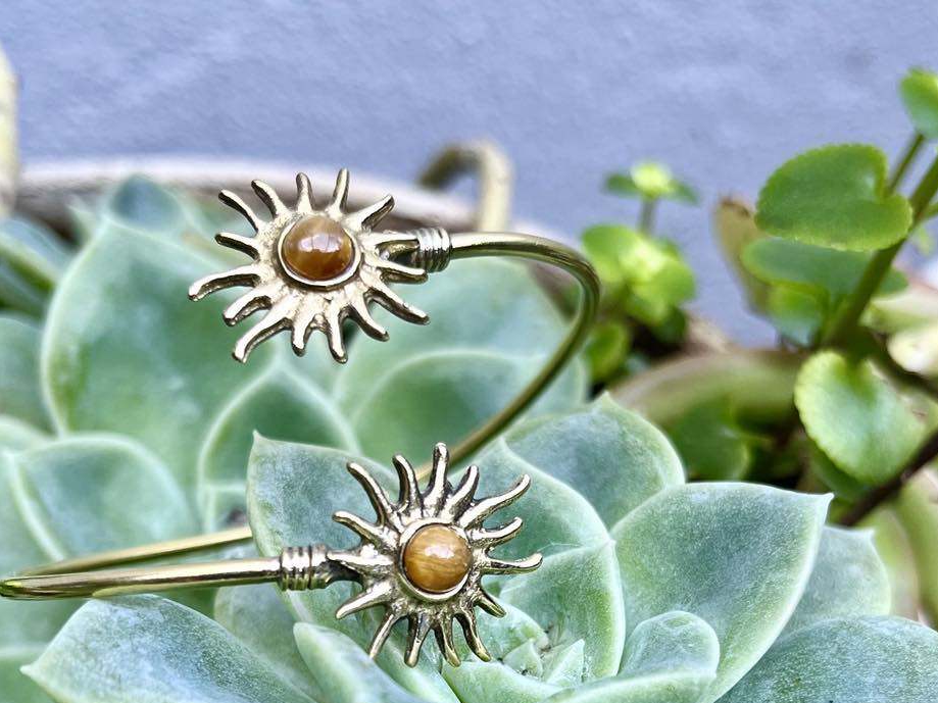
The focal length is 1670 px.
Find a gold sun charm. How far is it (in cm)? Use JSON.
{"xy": [312, 268], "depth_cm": 17.9}
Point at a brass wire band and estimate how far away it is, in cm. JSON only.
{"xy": [315, 559], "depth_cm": 16.8}
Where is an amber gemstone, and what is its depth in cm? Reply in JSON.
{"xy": [316, 248], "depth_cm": 17.9}
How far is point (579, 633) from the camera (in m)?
0.180
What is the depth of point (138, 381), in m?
0.220
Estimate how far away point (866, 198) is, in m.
0.194
